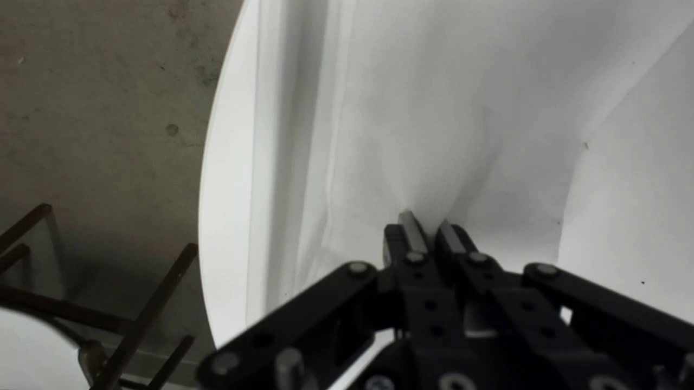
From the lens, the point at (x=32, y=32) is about 94.7cm away.
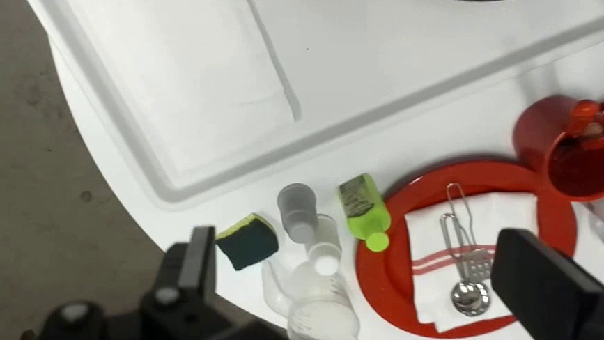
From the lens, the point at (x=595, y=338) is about 10.0cm away.
